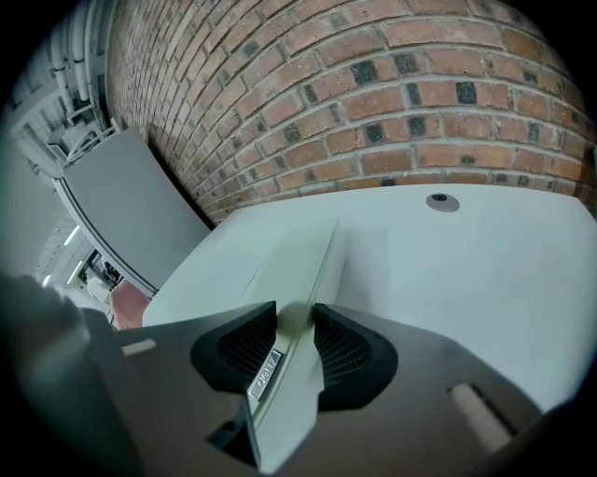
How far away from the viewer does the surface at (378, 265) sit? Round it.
In this image, the depth of the surface at (378, 265) is roughly 16 cm.
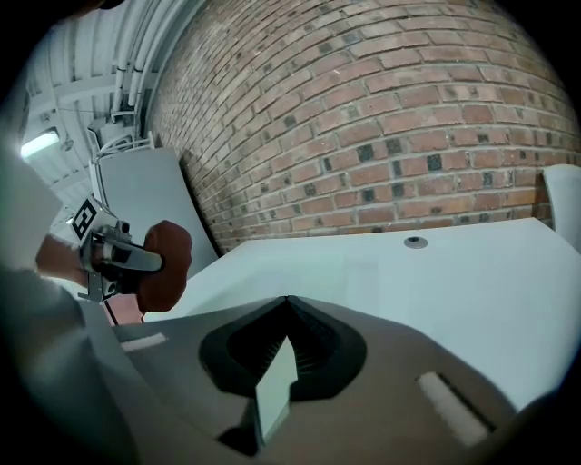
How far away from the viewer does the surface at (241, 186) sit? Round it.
In this image, the depth of the surface at (241, 186) is roughly 60 cm.
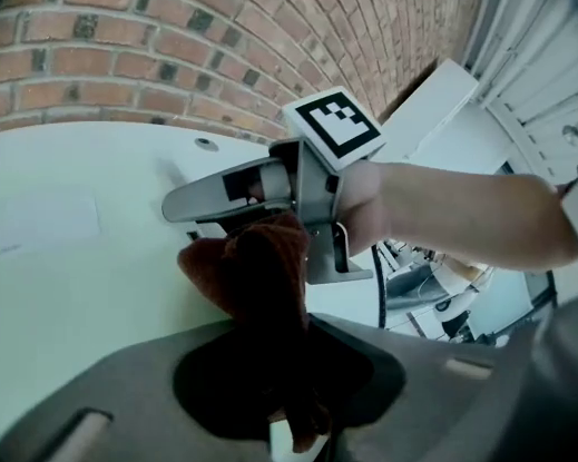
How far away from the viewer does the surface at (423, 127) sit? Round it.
In this image, the depth of the surface at (423, 127) is roughly 80 cm.
